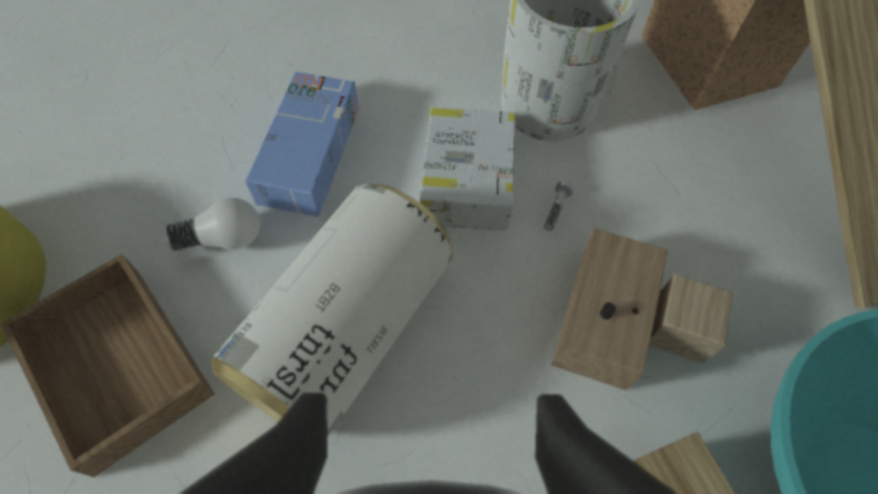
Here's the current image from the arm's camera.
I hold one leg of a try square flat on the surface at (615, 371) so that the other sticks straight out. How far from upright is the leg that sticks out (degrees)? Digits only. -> 89
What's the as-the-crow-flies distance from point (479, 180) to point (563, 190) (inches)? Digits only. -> 2.3
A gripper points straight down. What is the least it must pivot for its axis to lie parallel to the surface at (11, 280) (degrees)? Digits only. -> 0
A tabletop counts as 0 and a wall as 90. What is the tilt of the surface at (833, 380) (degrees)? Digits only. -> 53
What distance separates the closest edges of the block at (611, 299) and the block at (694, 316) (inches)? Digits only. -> 0.2
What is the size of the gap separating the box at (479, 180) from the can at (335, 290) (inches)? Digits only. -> 0.7
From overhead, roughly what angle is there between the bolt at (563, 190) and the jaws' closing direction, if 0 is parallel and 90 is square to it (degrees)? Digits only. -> 66
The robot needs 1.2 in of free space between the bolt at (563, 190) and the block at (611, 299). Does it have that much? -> No
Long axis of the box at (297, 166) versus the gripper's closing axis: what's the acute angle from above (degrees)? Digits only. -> 78
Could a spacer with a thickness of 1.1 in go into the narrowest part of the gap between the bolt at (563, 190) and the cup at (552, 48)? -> Yes
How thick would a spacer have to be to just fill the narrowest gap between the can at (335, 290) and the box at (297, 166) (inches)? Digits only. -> 1.1
